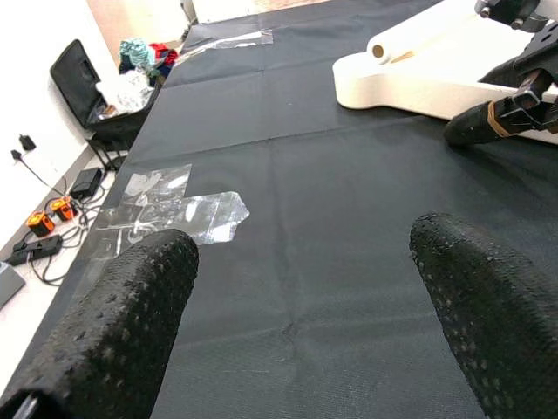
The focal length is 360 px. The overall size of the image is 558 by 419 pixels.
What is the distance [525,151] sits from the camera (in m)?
0.242

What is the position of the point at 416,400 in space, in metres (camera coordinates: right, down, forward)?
(0.052, 0.074, 0.135)

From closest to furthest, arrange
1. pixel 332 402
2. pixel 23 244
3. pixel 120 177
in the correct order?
pixel 332 402 < pixel 120 177 < pixel 23 244

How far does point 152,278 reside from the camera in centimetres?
7.2

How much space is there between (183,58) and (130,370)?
0.556m

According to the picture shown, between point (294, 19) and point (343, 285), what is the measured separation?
22.12 inches

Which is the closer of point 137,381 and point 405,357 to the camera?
point 137,381

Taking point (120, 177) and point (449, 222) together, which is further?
point (120, 177)

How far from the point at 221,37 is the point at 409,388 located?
60.1 cm

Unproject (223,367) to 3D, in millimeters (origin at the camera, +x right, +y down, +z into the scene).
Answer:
(-26, 72, 161)

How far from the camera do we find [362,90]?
32.4 centimetres

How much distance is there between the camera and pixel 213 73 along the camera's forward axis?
18.41 inches

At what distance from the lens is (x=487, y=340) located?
0.224ft

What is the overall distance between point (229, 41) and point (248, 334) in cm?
51.6

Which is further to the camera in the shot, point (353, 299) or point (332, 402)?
point (353, 299)

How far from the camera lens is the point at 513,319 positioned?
0.204ft

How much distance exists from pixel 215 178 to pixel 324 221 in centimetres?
10.4

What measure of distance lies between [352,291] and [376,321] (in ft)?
0.066

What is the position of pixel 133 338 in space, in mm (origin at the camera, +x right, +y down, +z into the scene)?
(-26, 23, 63)

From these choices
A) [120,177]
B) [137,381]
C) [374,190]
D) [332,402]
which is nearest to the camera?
[137,381]

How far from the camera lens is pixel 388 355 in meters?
0.152

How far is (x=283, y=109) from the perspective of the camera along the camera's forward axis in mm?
356

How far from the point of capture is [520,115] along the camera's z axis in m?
0.215
